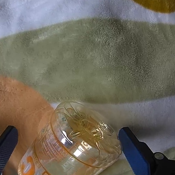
How far does the camera sit from the striped blanket at [90, 60]? In centimetres, please. Spell it out.
=> Eleven centimetres
Has point [142, 128] got more than 6.4 centimetres of space between it and the camera? (Y/N)
=> Y
does the camera sit more than 30 centimetres from point [153, 143]
(Y/N)
=> N
